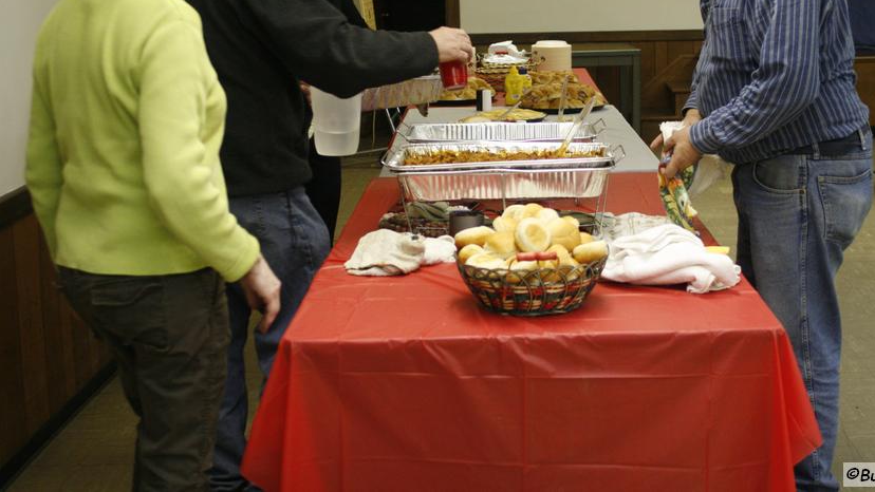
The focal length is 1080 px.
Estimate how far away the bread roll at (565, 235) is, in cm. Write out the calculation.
Edges: (549, 233), (580, 234)
Physical size ≈ 5.1 cm
Size in the image = √((580 − 549)² + (234 − 233)²) = 31 px
Depth = focal length × physical size / size in the image = 1080 × 5.1 / 31 = 177.7 cm
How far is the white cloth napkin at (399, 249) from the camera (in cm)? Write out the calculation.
Edges: (346, 260), (454, 260)
Physical size ≈ 20.1 cm
Size in the image = 454 − 346 = 108 px
Depth = focal length × physical size / size in the image = 1080 × 20.1 / 108 = 201.0 cm
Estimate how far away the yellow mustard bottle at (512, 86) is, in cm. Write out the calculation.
Edges: (514, 66), (514, 105)
Physical size ≈ 14.6 cm
Size in the image = 105 − 66 = 39 px
Depth = focal length × physical size / size in the image = 1080 × 14.6 / 39 = 404.3 cm
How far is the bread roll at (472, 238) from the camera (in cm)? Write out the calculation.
Edges: (454, 237), (494, 232)
Physical size ≈ 7.0 cm
Size in the image = √((494 − 454)² + (237 − 232)²) = 40 px
Depth = focal length × physical size / size in the image = 1080 × 7.0 / 40 = 189.0 cm
